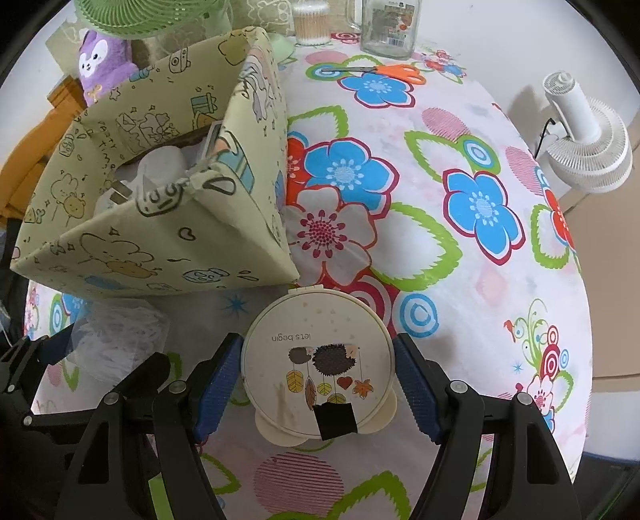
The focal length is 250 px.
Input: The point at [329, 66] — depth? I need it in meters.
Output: 0.226 m
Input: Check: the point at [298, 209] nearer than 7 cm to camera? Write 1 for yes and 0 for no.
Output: 0
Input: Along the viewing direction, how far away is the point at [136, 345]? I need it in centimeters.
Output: 12.5 cm
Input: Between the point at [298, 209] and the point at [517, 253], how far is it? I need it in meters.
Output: 0.173 m
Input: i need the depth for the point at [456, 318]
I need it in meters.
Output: 0.136 m
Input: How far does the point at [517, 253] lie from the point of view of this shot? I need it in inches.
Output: 5.7 in
